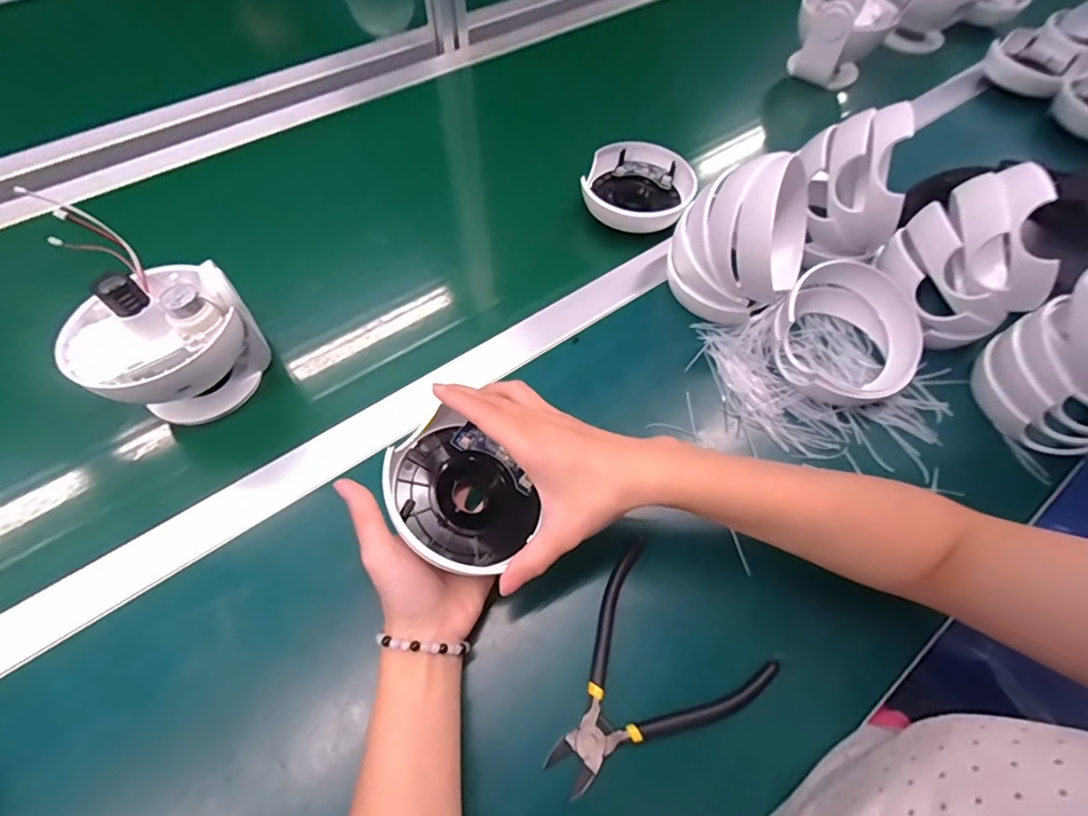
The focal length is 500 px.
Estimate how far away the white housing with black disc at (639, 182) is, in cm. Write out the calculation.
Edges: (580, 186), (698, 186)
Real size across the line of sight ≈ 12.4 cm
Size in the image = 698 - 580 = 118 px
Distance = focal length * real size / size in the image = 500 * 12.4 / 118 = 52.5 cm
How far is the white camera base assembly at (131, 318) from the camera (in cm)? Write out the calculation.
Edges: (17, 187), (254, 393)
Real size across the line of sight ≈ 23.7 cm
Size in the image = sqrt((254 - 17)^2 + (393 - 187)^2) = 314 px
Distance = focal length * real size / size in the image = 500 * 23.7 / 314 = 37.7 cm
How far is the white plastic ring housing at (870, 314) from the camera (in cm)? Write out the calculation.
Edges: (773, 334), (923, 334)
Real size across the line of sight ≈ 12.9 cm
Size in the image = 923 - 773 = 150 px
Distance = focal length * real size / size in the image = 500 * 12.9 / 150 = 43.0 cm
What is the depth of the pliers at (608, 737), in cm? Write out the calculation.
Edges: (640, 542), (570, 799)
Real size across the line of sight ≈ 17.1 cm
Size in the image = sqrt((640 - 570)^2 + (799 - 542)^2) = 266 px
Distance = focal length * real size / size in the image = 500 * 17.1 / 266 = 32.1 cm
